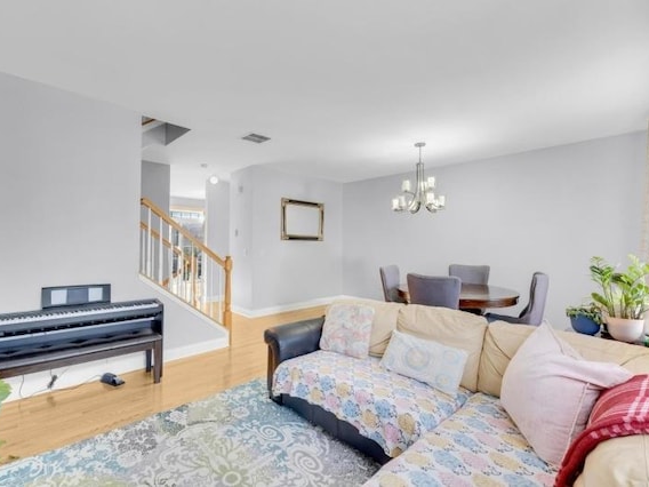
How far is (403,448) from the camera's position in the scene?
1.56m

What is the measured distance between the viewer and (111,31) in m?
1.88

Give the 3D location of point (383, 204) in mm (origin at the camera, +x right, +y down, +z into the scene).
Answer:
(1102, -741, 5945)

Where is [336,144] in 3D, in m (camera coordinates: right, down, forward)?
(0.15, -1.26, 4.00)

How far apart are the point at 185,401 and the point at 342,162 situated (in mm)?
3768

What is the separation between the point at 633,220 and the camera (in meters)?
3.54

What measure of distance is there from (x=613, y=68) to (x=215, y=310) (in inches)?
212

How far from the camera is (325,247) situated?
249 inches

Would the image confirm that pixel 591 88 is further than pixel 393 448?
Yes

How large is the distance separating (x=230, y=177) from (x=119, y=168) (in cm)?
286

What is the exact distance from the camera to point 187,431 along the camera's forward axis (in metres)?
2.05

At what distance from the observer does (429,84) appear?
250cm

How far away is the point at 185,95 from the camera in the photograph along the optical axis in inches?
105

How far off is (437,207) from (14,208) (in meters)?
4.18

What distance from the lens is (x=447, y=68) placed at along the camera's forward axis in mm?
2280

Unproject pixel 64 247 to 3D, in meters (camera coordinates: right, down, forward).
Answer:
(-2.22, 0.03, 2.63)

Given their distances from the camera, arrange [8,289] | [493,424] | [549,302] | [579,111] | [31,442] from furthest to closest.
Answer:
[549,302]
[579,111]
[8,289]
[31,442]
[493,424]

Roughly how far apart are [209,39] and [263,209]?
11.0 feet

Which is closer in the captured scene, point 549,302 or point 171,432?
point 171,432

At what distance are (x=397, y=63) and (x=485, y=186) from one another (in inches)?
122

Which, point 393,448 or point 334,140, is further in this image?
point 334,140

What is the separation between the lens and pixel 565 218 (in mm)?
3993

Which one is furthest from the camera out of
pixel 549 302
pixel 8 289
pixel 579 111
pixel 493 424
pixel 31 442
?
pixel 549 302
